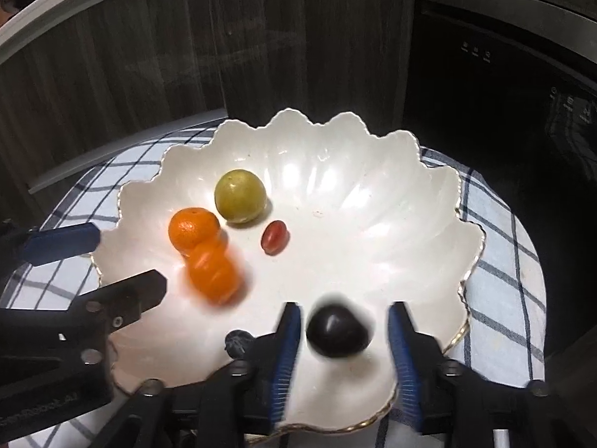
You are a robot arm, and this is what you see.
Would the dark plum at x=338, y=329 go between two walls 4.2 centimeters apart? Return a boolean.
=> True
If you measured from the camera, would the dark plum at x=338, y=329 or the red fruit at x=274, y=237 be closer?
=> The dark plum
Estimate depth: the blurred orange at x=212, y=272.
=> About 19.3 centimeters
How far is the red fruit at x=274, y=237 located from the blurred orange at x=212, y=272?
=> About 6.3 centimeters
